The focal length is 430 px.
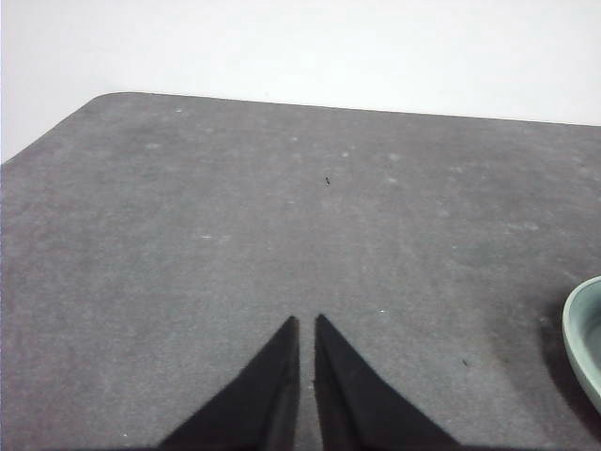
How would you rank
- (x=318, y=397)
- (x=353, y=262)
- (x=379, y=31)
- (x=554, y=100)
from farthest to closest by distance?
(x=554, y=100), (x=379, y=31), (x=353, y=262), (x=318, y=397)

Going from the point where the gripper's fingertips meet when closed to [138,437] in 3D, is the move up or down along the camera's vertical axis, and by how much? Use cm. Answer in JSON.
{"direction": "down", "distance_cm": 7.6}

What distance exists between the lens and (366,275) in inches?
13.34

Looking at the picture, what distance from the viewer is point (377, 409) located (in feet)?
0.246

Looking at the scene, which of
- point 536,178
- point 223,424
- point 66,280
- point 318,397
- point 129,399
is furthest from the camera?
point 536,178

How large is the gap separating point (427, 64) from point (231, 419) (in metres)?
0.697

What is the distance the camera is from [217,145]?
0.533 m

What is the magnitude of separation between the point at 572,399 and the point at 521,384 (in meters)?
0.029

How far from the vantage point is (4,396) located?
22.5 cm

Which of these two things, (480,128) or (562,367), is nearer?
(562,367)

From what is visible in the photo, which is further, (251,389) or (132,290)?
(132,290)

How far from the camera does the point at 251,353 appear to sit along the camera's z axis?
0.866 ft

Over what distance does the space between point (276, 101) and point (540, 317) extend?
52.1 cm

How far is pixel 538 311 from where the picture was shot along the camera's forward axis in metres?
0.320

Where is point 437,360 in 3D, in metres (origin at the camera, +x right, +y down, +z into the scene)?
(0.082, 0.085, 0.272)

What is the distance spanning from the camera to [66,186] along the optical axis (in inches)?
16.32

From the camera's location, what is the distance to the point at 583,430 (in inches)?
9.33

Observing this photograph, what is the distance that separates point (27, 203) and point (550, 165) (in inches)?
23.79

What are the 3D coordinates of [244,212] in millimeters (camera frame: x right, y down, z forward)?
(-60, -12, 404)

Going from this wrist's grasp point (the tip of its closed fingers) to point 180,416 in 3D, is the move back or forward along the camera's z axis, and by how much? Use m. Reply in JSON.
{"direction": "forward", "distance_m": 0.102}

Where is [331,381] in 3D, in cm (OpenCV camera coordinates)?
(0.5, 3.2, 8.6)

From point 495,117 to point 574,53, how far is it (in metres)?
0.145

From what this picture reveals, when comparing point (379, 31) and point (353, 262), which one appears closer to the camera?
point (353, 262)

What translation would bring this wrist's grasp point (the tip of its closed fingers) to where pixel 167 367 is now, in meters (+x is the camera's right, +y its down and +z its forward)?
(-0.083, 0.053, 0.127)

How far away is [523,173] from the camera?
538mm

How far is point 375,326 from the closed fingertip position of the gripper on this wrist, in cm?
17.9

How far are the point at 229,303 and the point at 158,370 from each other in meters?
0.066
